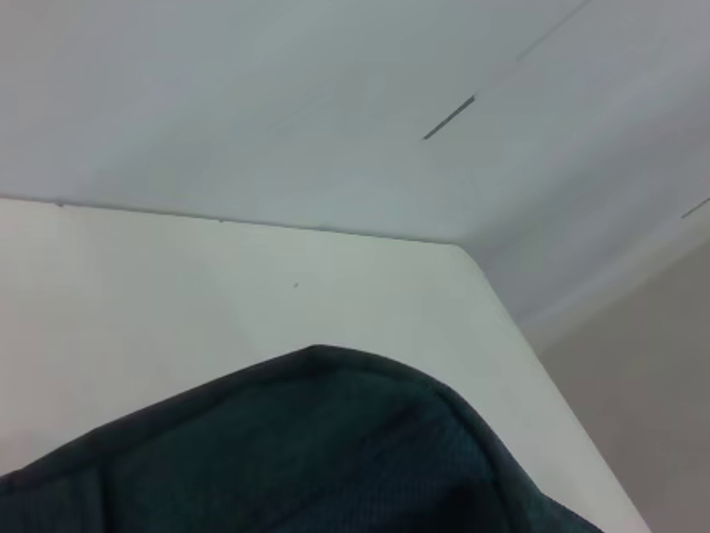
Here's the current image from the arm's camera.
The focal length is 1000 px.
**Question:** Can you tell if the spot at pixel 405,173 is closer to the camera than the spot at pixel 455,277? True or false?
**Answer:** True.

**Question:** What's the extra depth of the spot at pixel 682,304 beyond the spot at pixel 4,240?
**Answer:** ~998 millimetres.

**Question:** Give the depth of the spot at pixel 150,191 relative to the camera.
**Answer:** ~527 millimetres.

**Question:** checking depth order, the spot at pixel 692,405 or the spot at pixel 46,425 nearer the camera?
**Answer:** The spot at pixel 46,425.

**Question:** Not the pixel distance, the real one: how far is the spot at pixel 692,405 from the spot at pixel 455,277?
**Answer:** ~744 millimetres.

